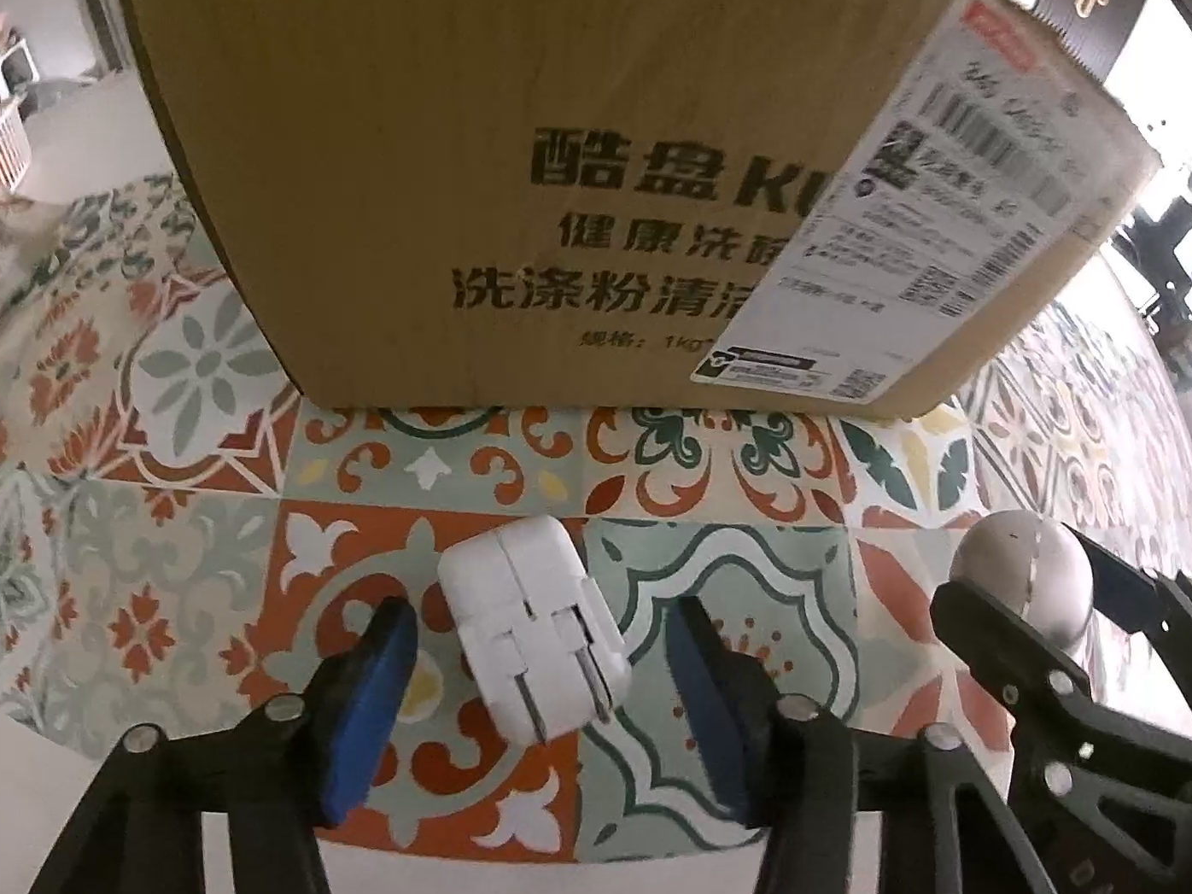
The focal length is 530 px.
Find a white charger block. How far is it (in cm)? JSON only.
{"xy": [540, 635], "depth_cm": 9.8}
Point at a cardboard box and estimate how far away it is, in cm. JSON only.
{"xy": [483, 146], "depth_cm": 7.7}
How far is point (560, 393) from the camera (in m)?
0.16
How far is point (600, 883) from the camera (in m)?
0.11
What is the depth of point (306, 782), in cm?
6.2
